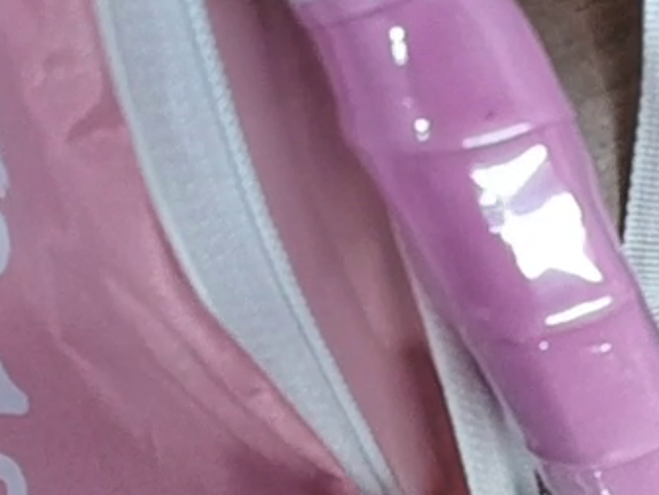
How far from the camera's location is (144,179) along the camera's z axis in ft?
0.273

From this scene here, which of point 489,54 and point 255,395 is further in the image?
point 255,395

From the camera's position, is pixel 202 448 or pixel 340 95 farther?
pixel 202 448

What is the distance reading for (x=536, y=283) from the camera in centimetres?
7.6

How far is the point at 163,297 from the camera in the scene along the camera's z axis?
0.088 m

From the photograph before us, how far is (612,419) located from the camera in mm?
82

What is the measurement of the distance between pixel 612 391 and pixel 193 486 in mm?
64

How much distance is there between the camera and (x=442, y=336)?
0.303 ft

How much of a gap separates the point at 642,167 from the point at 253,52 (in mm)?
67

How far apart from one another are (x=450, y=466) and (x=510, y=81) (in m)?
0.061

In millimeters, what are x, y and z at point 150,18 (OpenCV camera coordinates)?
(-22, -28, 76)

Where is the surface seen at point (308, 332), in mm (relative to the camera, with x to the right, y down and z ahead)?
(-3, 12, 89)

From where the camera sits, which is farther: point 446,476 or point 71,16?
point 446,476

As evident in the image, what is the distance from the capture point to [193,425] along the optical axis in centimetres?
9.4

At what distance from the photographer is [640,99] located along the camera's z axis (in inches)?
3.92

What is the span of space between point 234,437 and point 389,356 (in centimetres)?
2.6

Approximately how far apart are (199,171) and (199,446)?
0.137 ft

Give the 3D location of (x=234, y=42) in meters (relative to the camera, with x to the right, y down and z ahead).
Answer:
(-0.012, -0.025, 0.079)

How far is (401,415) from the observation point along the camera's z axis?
9.6 cm

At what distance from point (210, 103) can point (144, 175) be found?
0.044 ft

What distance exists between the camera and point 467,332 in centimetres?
8.3
